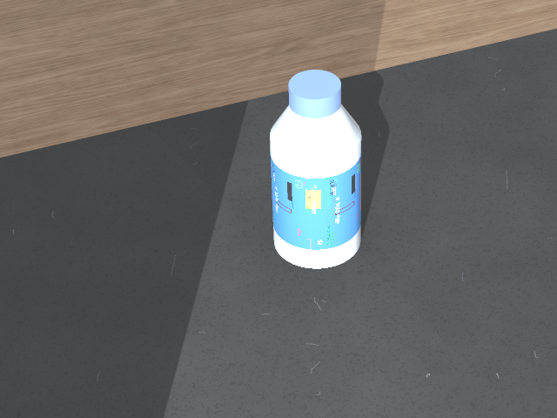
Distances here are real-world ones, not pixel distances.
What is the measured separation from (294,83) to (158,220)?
147mm

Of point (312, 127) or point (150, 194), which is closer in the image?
point (312, 127)

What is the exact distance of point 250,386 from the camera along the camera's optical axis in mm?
849

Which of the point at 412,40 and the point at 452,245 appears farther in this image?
the point at 412,40

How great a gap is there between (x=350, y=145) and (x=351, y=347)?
116 mm

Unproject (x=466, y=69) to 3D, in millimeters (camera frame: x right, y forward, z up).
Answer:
(134, 1084, 99)

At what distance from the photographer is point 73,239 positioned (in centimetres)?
95.1

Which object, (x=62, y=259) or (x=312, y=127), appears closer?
(x=312, y=127)

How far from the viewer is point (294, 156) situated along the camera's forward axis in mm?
875

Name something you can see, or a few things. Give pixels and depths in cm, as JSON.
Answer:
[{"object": "bottle", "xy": [316, 174], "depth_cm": 87.8}]

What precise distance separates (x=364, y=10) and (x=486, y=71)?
1365 mm

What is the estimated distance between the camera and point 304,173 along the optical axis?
879 millimetres

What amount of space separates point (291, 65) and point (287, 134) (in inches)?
56.98

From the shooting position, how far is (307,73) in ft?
2.886

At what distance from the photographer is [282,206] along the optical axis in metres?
0.905

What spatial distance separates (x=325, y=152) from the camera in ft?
2.862

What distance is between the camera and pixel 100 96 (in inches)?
89.19

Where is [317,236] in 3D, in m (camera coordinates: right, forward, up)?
(0.023, 0.907, -0.016)
